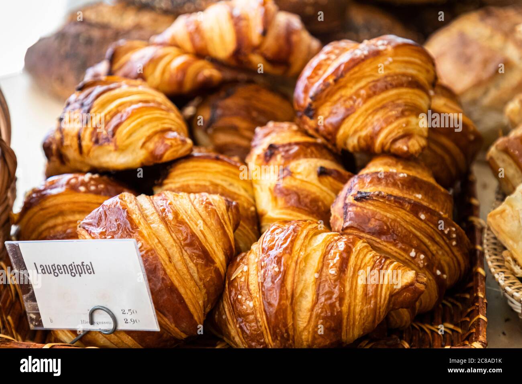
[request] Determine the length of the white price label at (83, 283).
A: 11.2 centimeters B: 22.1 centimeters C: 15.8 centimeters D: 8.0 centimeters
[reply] D: 8.0 centimeters
